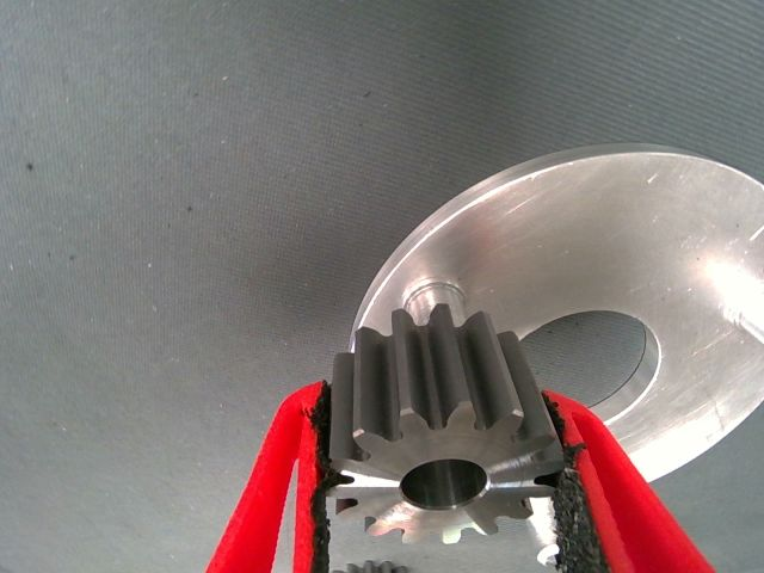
Teleop here, how wide is the small silvery toothed gear at pixel (x=444, y=442) so I can set the jaws?
A: 5.5 cm B: 3.6 cm

B

Is the disc at pixel (x=640, y=232) or is the small silvery toothed gear at pixel (x=444, y=442) the farther one from the camera?
A: the small silvery toothed gear B: the disc

B

